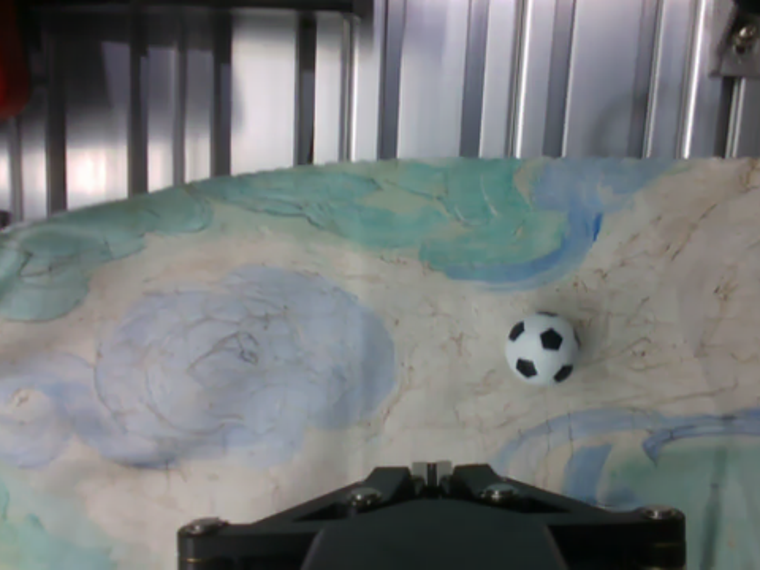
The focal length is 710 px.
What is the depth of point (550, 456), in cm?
35.8
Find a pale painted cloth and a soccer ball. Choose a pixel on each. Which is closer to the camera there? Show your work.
Pale painted cloth: at (220, 339), depth ≈ 35.0 cm
Soccer ball: at (543, 342), depth ≈ 31.7 cm
Depths: 31.7 < 35.0
Answer: soccer ball
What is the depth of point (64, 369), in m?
0.353
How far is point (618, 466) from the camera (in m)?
0.358
